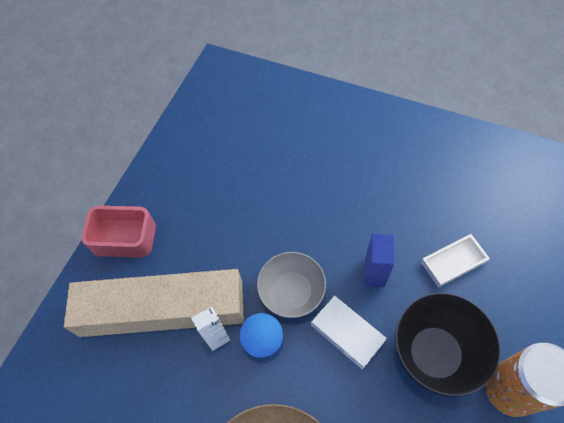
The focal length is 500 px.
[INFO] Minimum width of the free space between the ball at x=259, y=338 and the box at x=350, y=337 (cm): 4.1
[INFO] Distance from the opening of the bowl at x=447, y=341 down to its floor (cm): 6.0
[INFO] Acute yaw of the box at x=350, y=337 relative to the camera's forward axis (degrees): 44
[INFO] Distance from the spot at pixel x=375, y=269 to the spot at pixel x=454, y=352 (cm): 15.4
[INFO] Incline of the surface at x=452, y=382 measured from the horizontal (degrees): 45
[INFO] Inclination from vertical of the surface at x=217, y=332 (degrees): 0
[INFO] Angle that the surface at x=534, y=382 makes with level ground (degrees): 1
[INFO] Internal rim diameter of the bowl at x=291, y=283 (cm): 9.1
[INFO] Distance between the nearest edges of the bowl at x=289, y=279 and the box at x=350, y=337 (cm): 0.8
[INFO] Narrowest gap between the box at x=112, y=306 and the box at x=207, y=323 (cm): 0.6
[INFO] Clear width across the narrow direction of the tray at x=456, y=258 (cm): 3.7
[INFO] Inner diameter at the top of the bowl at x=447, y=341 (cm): 12.2
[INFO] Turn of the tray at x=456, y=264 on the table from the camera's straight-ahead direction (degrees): 68
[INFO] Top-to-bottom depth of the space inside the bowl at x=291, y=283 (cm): 2.8
